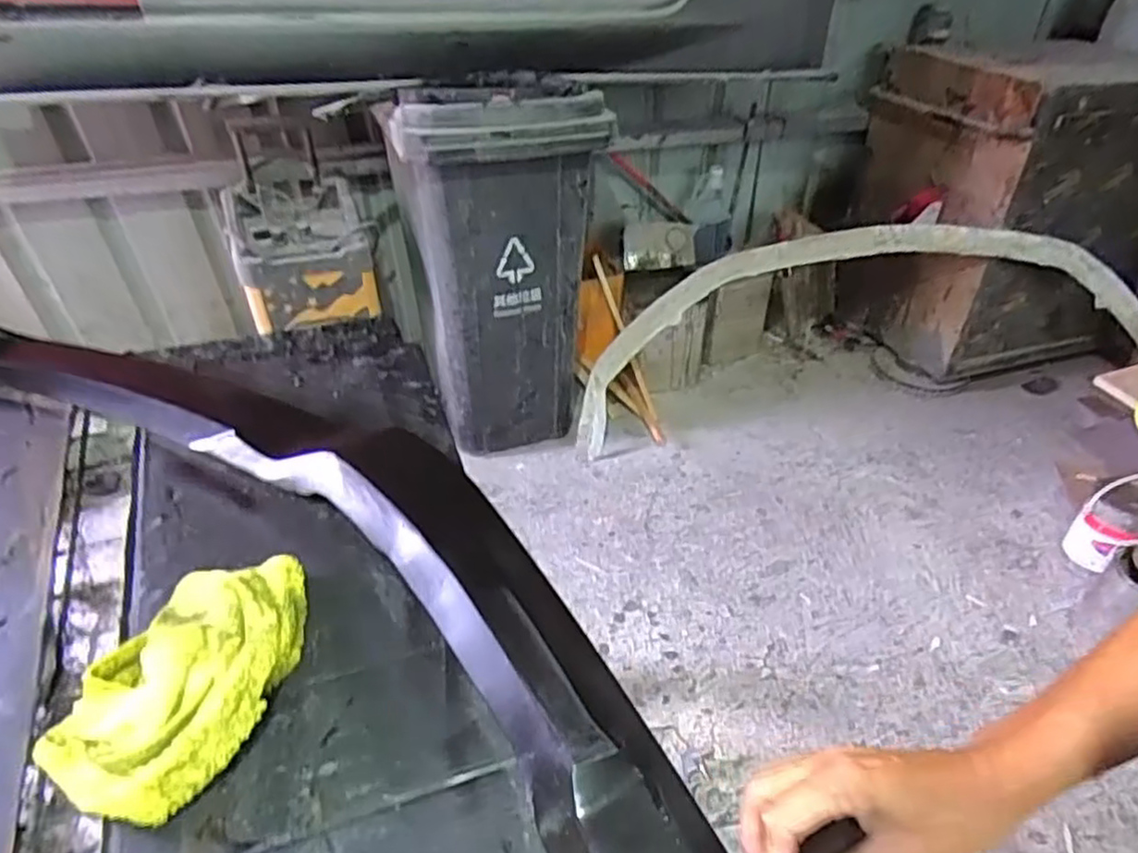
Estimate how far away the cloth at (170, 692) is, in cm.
56.8
